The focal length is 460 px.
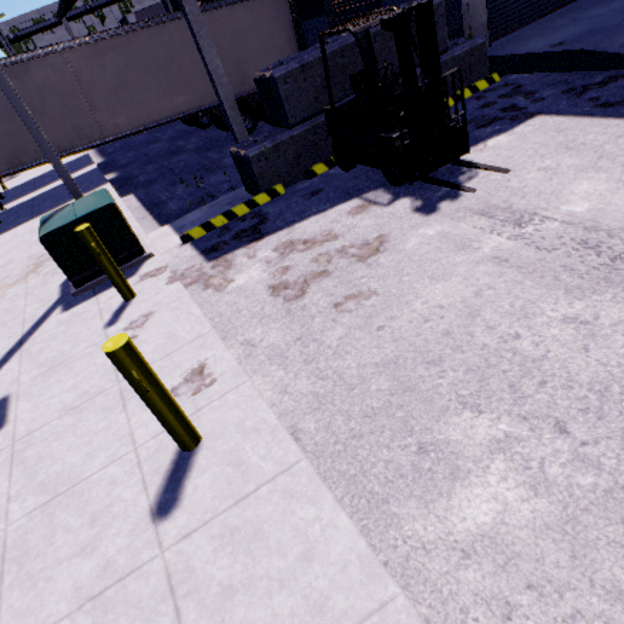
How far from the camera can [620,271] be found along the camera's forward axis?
427 centimetres

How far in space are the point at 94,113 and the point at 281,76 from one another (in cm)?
955

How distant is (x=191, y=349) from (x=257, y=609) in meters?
3.17

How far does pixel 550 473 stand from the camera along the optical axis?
2.90 m

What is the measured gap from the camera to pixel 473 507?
2866mm

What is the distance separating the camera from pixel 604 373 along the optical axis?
3399 mm

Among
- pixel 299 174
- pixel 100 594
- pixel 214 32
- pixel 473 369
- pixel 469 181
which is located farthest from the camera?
pixel 214 32

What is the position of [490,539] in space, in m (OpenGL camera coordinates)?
(1.10, -1.41, -2.67)

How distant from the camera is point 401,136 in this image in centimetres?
683

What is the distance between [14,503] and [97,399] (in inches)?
51.0

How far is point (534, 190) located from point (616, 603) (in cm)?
506

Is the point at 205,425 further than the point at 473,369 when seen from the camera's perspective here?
Yes

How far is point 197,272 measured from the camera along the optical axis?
738cm

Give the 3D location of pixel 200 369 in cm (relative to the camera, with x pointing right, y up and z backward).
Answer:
(-121, -64, -490)

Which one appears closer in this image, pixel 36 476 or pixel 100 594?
pixel 100 594

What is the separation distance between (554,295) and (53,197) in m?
16.5

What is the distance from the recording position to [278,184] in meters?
9.16

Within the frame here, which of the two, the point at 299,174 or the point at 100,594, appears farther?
the point at 299,174

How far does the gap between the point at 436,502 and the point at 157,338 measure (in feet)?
13.3

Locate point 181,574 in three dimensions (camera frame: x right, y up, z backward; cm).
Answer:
(-90, -181, -297)

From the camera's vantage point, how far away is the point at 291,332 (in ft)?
17.0

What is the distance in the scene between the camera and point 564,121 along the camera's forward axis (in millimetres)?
7499

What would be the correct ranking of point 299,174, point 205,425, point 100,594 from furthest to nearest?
point 299,174 > point 205,425 > point 100,594
